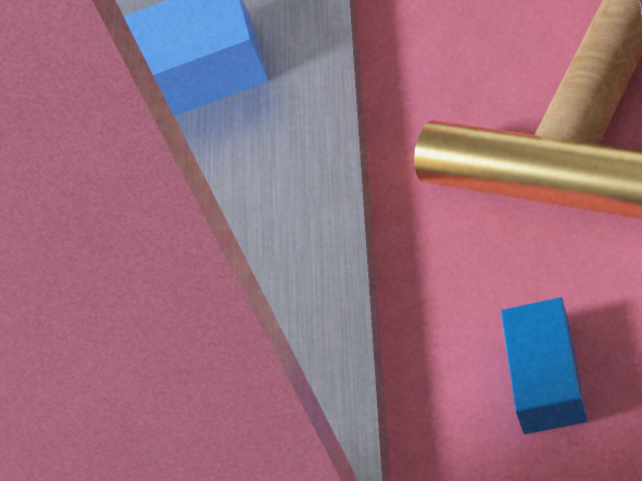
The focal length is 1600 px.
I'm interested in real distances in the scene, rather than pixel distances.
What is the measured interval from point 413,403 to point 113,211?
0.229 m

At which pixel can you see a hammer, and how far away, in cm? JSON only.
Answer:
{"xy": [567, 133], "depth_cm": 64.3}

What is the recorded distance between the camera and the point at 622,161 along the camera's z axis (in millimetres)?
622

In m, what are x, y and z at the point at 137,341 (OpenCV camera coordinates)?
(-0.052, 0.028, 0.450)

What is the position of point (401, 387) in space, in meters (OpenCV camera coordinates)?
(0.031, 0.056, 0.616)

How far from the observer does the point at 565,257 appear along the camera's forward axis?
634 millimetres

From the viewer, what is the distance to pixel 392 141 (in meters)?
0.704

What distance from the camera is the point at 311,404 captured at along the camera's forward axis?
0.487 meters

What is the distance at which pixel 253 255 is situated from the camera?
0.664m

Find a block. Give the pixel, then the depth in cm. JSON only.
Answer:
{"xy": [543, 366], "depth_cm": 58.3}

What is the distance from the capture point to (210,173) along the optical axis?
2.310 ft

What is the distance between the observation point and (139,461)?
19.46 inches

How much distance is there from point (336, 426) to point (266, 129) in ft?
0.553

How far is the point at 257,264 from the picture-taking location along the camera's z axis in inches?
25.99
